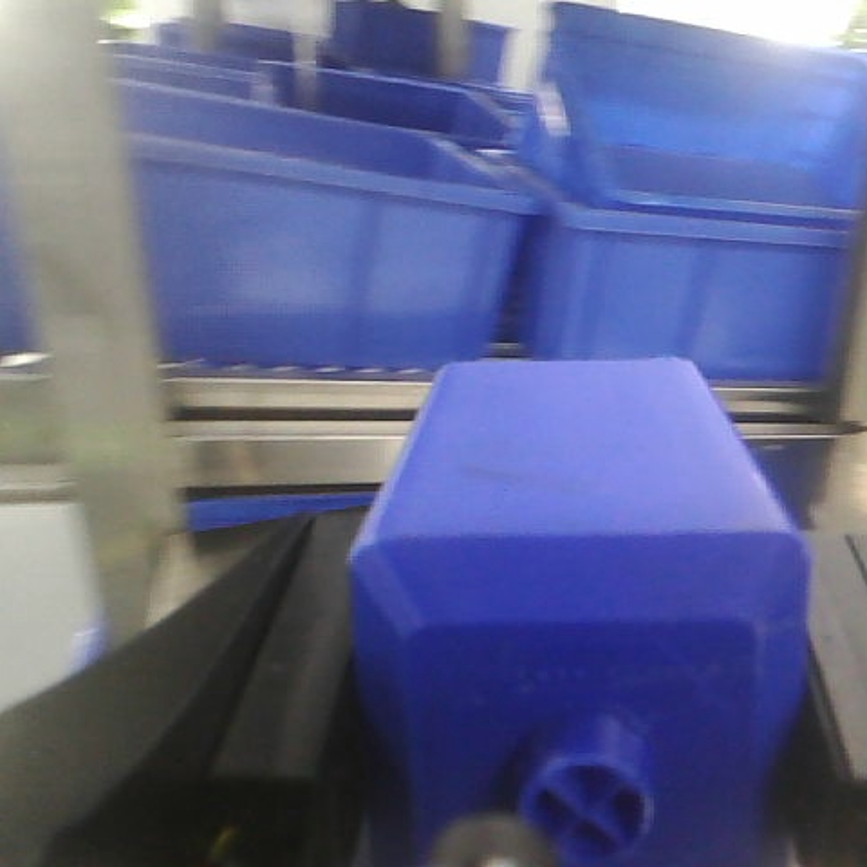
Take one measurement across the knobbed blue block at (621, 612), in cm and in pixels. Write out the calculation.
True size ≈ 4.1 cm
Endpoints: (353, 612), (806, 612)
Size in the image = 806 - 353 = 453 px
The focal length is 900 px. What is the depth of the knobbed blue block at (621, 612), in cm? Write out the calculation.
Depth = focal length × true size / size in the image = 900 × 4.1 / 453 = 8.1 cm
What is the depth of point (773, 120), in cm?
105.5
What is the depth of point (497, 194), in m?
0.751
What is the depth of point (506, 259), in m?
0.782
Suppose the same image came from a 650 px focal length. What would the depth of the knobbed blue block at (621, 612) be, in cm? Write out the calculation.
Depth = focal length × true size / size in the image = 650 × 4.1 / 453 = 5.9 cm
